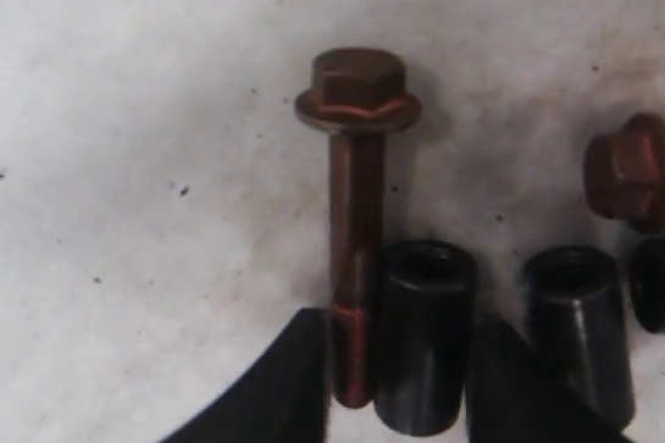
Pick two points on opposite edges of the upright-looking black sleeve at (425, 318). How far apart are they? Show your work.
Physical size: about 3.7 cm
Edges: (419, 436), (430, 240)
Size in the image = sqrt((430 - 419)^2 + (436 - 240)^2) = 196 px
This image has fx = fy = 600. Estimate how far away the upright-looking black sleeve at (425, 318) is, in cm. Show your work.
Distance = focal length * physical size / size in the image = 600 * 3.7 / 196 = 11.3 cm
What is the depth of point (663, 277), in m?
0.109
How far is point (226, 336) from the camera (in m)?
0.129
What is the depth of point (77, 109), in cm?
10.9
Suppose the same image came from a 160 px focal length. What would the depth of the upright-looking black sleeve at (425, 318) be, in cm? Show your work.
Distance = focal length * physical size / size in the image = 160 * 3.7 / 196 = 3.0 cm
